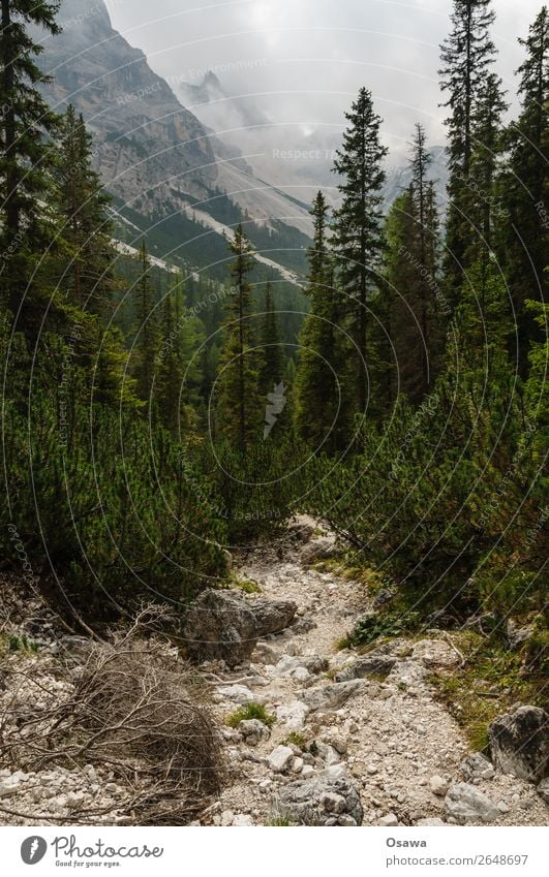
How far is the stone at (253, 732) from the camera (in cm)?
557.4
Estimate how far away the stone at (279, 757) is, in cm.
491.0
